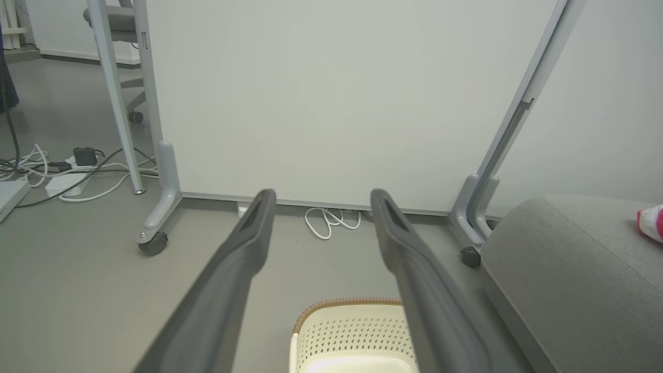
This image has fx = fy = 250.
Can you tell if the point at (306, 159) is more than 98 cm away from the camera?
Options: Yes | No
No
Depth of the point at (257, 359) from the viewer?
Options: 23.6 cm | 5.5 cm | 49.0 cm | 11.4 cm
49.0 cm
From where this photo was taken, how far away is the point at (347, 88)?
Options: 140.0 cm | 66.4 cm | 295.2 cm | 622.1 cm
66.4 cm
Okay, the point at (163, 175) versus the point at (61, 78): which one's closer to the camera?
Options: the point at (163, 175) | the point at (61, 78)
the point at (163, 175)
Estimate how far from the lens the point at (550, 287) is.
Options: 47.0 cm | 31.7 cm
47.0 cm
